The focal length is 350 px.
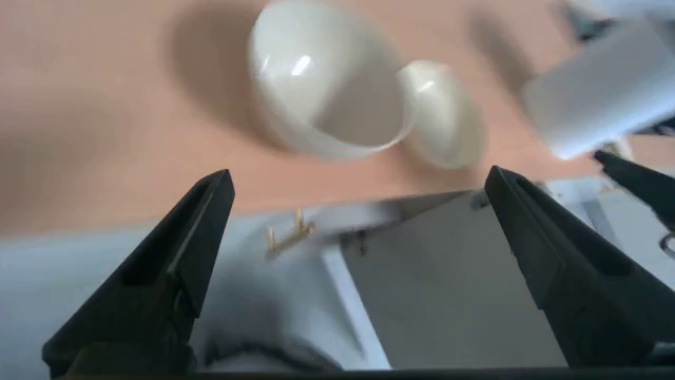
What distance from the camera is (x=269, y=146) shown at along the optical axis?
11.48 inches

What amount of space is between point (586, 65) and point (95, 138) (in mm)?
635

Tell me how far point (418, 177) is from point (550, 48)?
0.691 meters

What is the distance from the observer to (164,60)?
10.99 inches

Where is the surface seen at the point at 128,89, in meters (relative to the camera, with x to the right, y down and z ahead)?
(-0.156, -0.079, 0.253)

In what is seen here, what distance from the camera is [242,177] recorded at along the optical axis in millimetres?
266

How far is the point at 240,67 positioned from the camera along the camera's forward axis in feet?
1.034

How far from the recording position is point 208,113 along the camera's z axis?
10.92 inches

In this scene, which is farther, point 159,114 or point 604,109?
point 604,109

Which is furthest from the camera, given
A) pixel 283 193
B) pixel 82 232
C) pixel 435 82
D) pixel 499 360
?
pixel 499 360

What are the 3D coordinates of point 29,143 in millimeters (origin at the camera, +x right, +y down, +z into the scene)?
(-189, -32, 208)

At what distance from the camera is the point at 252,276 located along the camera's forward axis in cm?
103.5

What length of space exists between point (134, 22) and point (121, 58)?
43 millimetres

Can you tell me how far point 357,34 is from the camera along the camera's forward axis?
1.062 ft

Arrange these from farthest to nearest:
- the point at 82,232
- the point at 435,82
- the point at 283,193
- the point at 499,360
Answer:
the point at 499,360, the point at 435,82, the point at 283,193, the point at 82,232

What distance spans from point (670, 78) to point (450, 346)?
633 mm

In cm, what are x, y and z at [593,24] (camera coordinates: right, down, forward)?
(76.6, -50.9, 101.7)

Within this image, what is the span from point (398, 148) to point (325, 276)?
0.876m

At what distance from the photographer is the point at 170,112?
0.858 feet

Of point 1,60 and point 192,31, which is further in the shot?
point 192,31

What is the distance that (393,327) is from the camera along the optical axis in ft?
3.173

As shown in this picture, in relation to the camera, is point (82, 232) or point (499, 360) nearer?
point (82, 232)

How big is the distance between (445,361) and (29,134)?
87.6 cm
